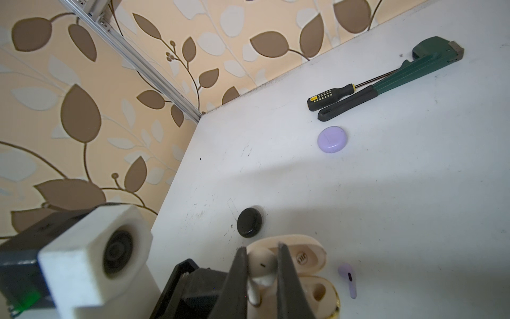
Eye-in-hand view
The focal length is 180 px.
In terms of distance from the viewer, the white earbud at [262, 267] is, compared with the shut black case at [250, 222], closer.
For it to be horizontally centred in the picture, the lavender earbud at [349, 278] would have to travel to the left.
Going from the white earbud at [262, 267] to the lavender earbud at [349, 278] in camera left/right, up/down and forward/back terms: 10.2 centimeters to the right, 8.4 centimeters down and 12.1 centimeters forward.
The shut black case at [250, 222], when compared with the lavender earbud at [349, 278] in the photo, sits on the left.
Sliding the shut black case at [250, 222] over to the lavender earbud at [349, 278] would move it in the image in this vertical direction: down.
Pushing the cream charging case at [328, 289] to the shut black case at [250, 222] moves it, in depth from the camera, farther
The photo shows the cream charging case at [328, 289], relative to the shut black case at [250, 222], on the right.
